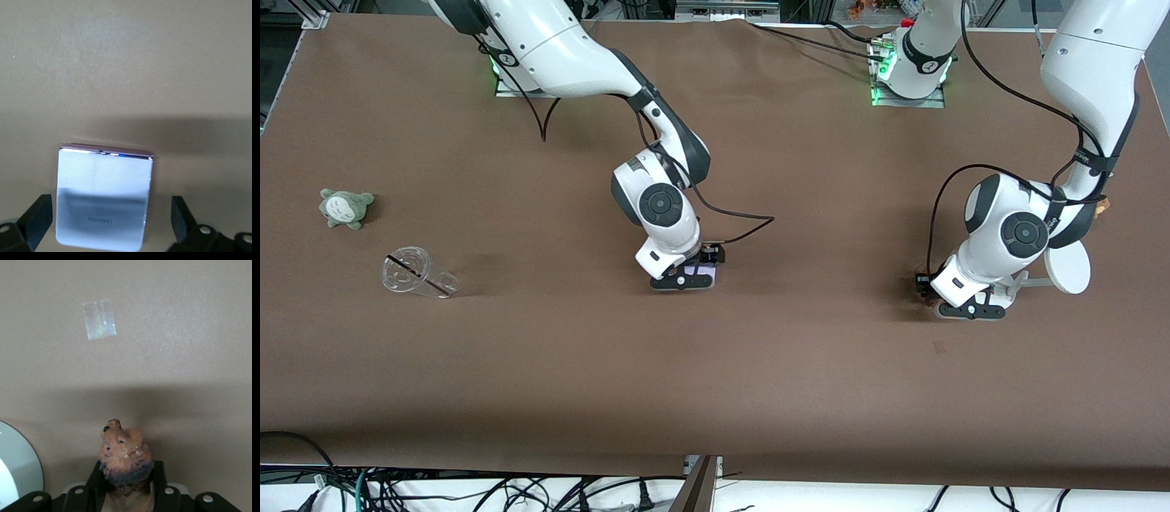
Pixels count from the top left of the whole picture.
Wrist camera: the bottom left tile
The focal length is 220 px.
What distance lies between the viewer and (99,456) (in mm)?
134

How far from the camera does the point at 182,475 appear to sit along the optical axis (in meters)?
0.19

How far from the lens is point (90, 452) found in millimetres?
193

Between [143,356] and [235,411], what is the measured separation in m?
0.09

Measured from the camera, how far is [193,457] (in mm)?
184

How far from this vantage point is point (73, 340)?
0.608 ft

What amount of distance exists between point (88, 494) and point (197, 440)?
10.3 cm

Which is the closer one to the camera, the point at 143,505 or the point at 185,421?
the point at 143,505

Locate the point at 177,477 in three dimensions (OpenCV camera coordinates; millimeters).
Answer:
(44, 79, 187)

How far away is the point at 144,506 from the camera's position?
14.2 centimetres

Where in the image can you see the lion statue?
[125, 459]

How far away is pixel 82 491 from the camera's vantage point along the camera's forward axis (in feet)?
0.39

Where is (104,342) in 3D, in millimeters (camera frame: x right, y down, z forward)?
(-17, -35, 183)

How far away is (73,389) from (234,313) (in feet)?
0.47

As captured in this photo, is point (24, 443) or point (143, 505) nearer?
point (143, 505)

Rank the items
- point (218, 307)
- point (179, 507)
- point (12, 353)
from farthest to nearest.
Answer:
point (12, 353), point (218, 307), point (179, 507)

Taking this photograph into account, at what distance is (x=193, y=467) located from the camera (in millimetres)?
184

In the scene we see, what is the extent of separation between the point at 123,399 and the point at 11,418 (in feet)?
0.32
